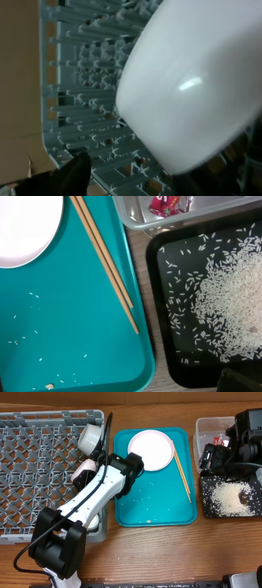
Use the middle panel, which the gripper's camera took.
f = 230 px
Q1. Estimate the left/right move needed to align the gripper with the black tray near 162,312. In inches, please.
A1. 2.7 inches right

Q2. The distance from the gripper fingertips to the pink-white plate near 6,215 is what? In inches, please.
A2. Approximately 12.9 inches

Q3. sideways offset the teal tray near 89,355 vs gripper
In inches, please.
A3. 1.1 inches left

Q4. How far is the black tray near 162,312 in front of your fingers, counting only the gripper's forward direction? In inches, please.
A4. Approximately 7.5 inches

